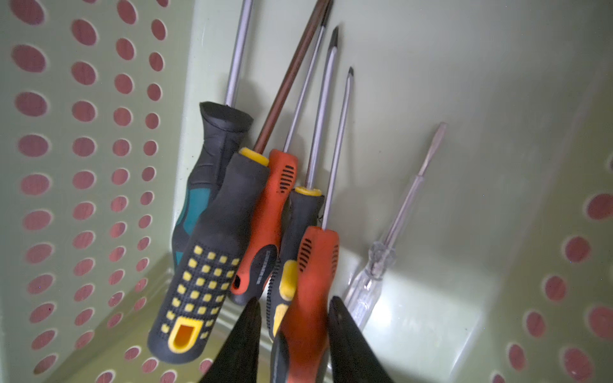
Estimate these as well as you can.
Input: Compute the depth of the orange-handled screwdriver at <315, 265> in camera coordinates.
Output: 0.090m
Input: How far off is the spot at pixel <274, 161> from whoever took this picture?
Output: 0.112m
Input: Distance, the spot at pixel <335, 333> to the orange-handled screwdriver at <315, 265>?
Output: 0.023m
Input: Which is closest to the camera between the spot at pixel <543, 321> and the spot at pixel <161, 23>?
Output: the spot at pixel <543, 321>
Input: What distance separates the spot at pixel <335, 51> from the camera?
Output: 0.102m
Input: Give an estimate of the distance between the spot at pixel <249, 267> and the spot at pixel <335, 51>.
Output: 0.110m
